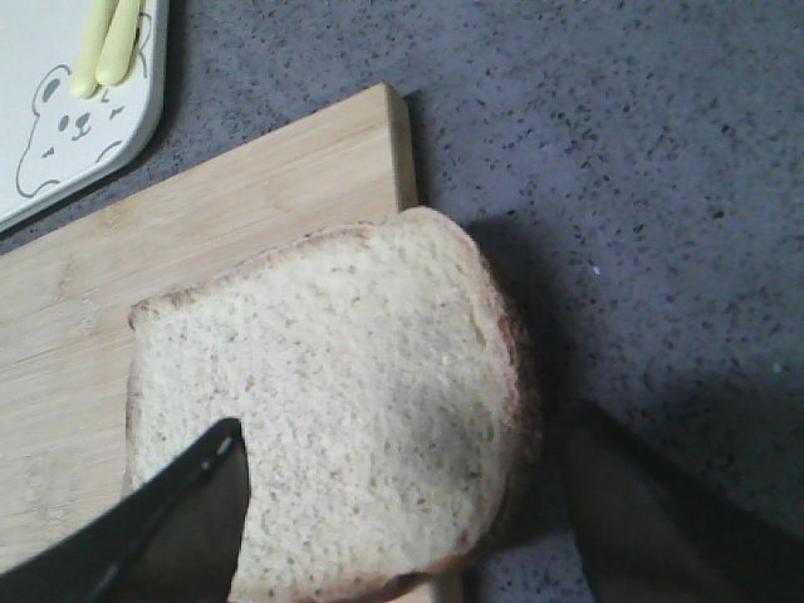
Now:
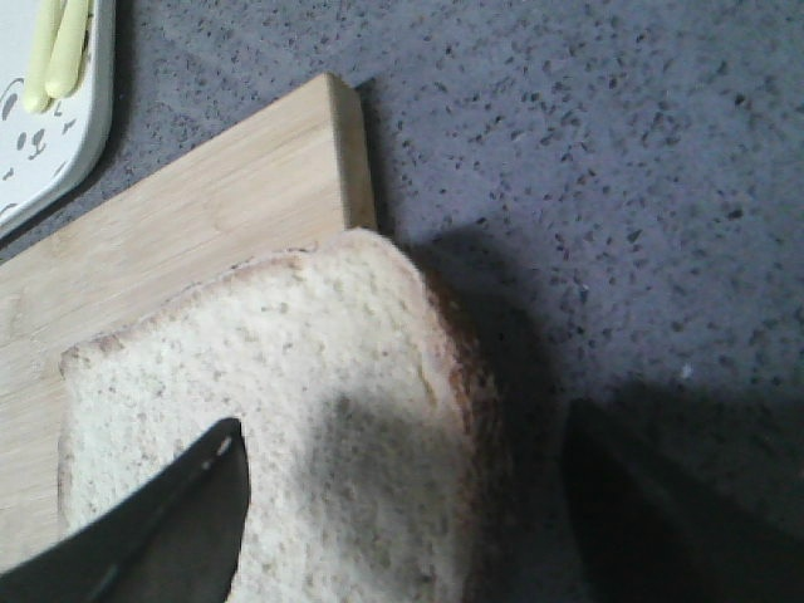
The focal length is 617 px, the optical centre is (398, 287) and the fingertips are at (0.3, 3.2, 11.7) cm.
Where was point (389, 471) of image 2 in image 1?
[444, 396]
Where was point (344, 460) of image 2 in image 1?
[405, 388]
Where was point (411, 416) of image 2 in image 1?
[464, 353]
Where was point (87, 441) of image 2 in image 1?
[157, 380]
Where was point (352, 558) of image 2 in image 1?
[411, 462]
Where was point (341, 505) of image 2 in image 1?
[402, 422]
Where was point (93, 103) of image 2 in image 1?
[150, 93]
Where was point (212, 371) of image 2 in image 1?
[285, 319]
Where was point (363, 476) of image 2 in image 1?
[421, 400]
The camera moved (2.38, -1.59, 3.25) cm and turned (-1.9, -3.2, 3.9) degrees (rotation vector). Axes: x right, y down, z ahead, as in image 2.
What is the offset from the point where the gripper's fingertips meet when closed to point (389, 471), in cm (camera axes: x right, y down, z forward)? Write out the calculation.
In image 1: (444, 396)
Lens distortion: small
Corrected for the turn = (444, 396) rotated by (1.9, 3.2, -3.9) degrees = (485, 371)
Parallax in y = 371 - 471 = -100 px
Pixels from centre = 371 - 287 = 84 px
Depth = (focal length * move down - pixels from centre * move ahead) / parallax = (617 * (-1.59) - 84 * 3.25) / (-100) = (-981.03 - 273) / (-100) = -1254.03 / (-100) = 12.5 cm
Right of the camera = (x - centre x) * depth / focal length = (389 - 398) * 12.5 / 617 = -0.2 cm
Down from the camera = (y - centre y) * depth / focal length = (471 - 287) * 12.5 / 617 = 3.7 cm
From the fingertips = (right, down, depth) - fingertips = (-0.2, 3.7, 12.5) - (0.3, 3.2, 11.7) = (-0.5, 0.5, 0.8) cm
Would closing now pinch that exact spot? maybe
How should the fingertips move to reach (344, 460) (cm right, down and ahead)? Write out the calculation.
In image 1: (405, 388)
Lens distortion: small
Corrected for the turn = (405, 388) rotated by (1.9, 3.2, -3.9) degrees = (446, 365)
Parallax in x = 446 - 344 = 102 px
Pixels from centre = 446 - 398 = 48 px
Depth = (focal length * move right - pixels from centre * move ahead) / parallax = (617 * 2.38 - 48 * 3.25) / 102 = (1468.46 - 156) / 102 = 1312.46 / 102 = 12.9 cm
Right of the camera = (x - centre x) * depth / focal length = (344 - 398) * 12.9 / 617 = -1.1 cm
Down from the camera = (y - centre y) * depth / focal length = (460 - 287) * 12.9 / 617 = 3.6 cm
From the fingertips = (right, down, depth) - fingertips = (-1.1, 3.6, 12.9) - (0.3, 3.2, 11.7) = (-1.4, 0.4, 1.2) cm
Would closing now pinch that exact spot? maybe
